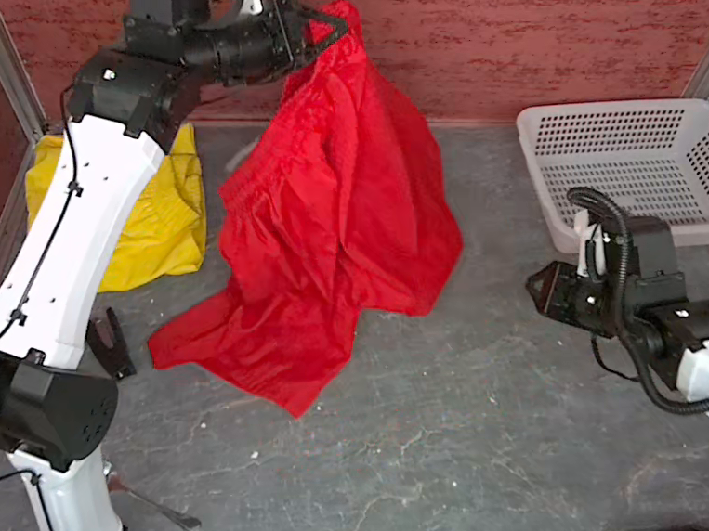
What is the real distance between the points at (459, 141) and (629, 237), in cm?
61.2
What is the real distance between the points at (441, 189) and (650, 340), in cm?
54.4
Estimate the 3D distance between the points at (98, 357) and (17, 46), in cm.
56.1
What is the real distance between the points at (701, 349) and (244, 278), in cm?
50.3
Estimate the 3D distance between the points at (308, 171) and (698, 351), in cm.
42.2
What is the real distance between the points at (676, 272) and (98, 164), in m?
0.54
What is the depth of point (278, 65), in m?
0.62
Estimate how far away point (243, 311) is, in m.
0.94
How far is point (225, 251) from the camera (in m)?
0.84
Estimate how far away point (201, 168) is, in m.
1.16
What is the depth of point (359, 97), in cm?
74.7
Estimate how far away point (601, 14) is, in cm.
109.2
